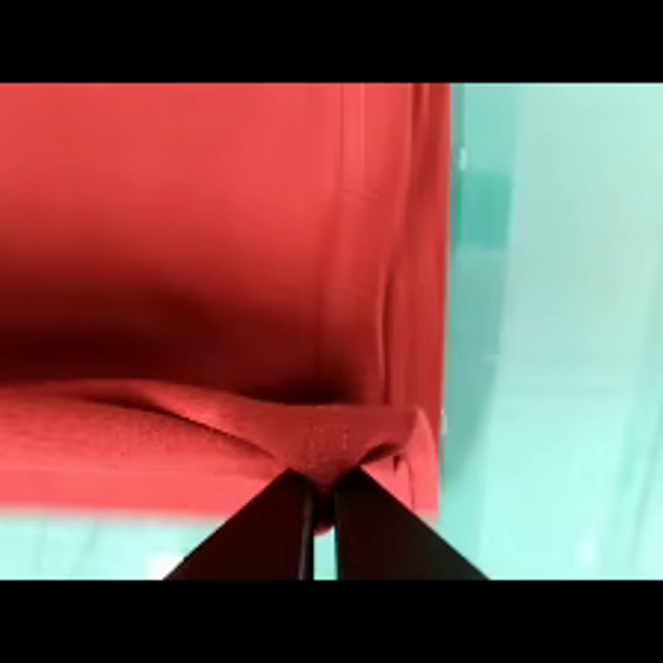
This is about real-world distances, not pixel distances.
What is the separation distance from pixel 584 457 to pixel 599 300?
0.208 feet

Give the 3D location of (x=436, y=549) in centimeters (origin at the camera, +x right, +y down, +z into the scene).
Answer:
(2.5, 3.0, 11.4)

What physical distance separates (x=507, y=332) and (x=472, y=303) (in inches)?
0.69

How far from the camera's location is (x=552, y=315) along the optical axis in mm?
235

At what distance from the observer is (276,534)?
0.120 meters

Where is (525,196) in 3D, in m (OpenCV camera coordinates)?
(0.077, -0.056, 0.220)

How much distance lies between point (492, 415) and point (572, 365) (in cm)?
3.3

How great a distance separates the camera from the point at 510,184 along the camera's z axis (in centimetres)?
21.8

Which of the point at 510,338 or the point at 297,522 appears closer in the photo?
the point at 297,522

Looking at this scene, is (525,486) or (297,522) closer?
(297,522)

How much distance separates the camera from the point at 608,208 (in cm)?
22.0

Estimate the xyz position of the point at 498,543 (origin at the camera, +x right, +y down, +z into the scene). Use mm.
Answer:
(86, 72, 277)

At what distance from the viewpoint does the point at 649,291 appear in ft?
0.755

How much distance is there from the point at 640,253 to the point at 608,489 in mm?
95

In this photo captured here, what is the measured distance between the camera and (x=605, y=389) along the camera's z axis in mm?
246

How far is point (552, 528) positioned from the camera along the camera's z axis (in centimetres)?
27.3

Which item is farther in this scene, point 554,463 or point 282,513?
point 554,463

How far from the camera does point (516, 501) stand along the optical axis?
26.9 centimetres

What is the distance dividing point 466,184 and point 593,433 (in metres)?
0.107

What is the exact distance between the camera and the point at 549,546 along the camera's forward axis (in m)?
0.277
